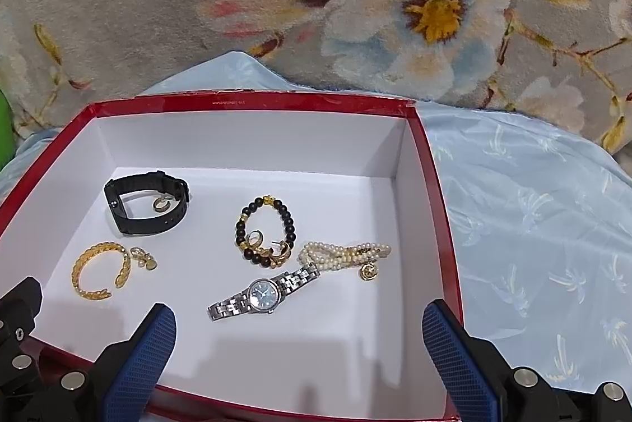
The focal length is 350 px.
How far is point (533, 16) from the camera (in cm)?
28.1
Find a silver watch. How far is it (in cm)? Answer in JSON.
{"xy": [263, 295], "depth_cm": 25.0}
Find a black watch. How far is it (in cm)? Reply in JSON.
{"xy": [172, 189], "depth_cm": 31.9}
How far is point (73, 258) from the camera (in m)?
0.280
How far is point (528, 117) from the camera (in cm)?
39.5
